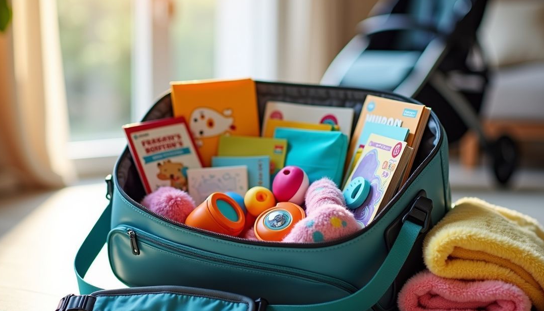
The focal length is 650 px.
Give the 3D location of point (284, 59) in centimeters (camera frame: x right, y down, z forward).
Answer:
(6, -45, 306)

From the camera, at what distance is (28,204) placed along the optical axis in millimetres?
1900

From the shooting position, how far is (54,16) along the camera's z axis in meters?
2.15

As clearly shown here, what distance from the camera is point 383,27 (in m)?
2.12

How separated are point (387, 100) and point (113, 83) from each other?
187 cm

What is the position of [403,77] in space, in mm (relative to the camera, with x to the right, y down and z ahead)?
(406, -240, 1999)

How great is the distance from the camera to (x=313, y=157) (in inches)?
47.5

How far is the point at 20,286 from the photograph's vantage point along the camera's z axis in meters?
1.19

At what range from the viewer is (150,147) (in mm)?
1202

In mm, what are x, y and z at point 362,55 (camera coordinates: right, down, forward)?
(317, -349, 2278)

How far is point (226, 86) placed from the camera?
4.29 ft

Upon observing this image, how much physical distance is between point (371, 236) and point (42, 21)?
1.54m

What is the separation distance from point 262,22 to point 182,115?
1744 millimetres

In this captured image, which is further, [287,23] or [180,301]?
[287,23]

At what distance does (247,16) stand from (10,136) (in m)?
1.18

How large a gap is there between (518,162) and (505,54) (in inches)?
41.7

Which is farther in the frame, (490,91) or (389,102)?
(490,91)

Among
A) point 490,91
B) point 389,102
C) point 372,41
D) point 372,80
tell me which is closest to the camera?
point 389,102

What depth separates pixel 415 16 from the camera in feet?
8.04

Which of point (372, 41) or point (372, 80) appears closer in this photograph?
point (372, 80)

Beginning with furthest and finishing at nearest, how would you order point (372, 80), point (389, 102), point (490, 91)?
point (490, 91)
point (372, 80)
point (389, 102)

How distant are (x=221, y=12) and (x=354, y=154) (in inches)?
71.7

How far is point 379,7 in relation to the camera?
2.62 m
